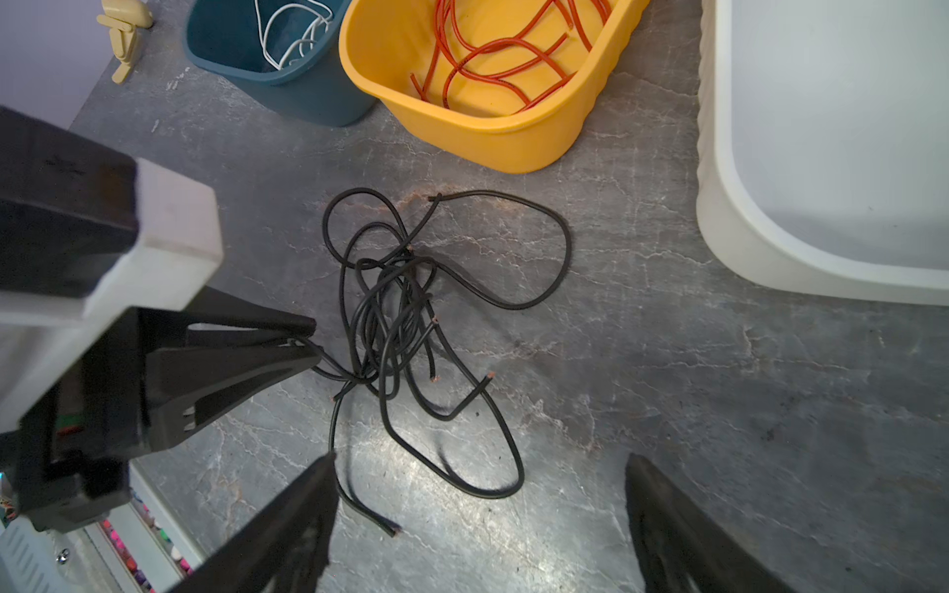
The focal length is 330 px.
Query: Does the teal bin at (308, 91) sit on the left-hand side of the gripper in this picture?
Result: yes
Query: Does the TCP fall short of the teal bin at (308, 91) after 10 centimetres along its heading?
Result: yes
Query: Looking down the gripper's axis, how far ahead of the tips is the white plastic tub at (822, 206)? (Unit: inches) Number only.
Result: 4.1
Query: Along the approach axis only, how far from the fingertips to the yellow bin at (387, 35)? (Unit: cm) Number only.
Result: 21.8
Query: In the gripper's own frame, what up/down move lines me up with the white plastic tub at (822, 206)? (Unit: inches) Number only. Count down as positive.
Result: -1.8
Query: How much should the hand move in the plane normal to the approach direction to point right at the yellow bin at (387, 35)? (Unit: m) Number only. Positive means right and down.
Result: [-0.061, -0.129]
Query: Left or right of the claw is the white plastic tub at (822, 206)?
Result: right
